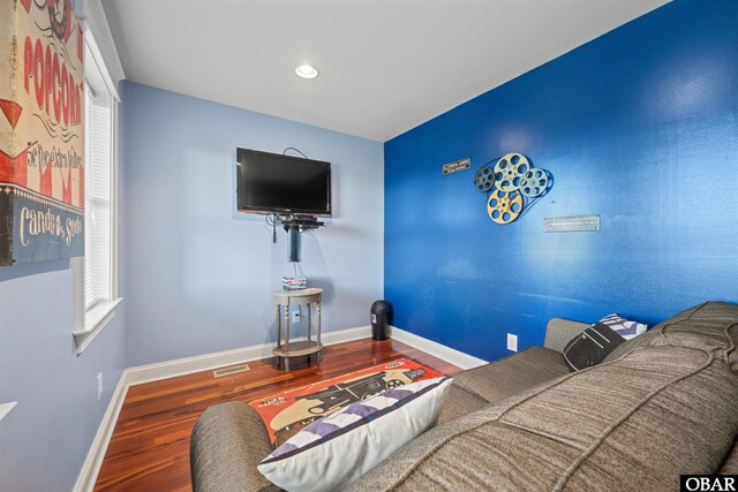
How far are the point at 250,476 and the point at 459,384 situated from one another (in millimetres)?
1157

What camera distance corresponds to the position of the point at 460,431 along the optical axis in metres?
0.46

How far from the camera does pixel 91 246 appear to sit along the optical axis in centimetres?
184

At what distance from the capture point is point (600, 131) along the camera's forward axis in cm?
186

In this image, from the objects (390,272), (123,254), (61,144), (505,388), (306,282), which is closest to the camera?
(61,144)

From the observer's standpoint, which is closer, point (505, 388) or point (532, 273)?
point (505, 388)

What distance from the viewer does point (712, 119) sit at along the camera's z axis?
4.79ft

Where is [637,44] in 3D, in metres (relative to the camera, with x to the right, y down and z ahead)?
(1.61, -1.21, 1.70)

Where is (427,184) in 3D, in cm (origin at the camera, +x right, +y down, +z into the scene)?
(65, -68, 316)

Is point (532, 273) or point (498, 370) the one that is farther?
point (532, 273)

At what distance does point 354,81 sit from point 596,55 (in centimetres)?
171

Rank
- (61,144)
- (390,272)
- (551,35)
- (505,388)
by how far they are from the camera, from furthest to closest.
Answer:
(390,272)
(551,35)
(505,388)
(61,144)

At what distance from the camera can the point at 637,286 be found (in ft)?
5.62

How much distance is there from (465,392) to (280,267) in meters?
2.24

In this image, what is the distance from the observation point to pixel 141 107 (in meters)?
2.44

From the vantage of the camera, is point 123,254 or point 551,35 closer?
point 551,35

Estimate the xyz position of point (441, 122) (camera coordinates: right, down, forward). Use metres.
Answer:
(0.76, -1.31, 3.00)

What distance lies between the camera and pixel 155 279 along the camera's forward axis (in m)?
2.50

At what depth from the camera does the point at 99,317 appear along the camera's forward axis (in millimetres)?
1559

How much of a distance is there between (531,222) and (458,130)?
3.91ft

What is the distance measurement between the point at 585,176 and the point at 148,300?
356 centimetres

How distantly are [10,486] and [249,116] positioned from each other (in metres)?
2.91

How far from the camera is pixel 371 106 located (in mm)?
2832
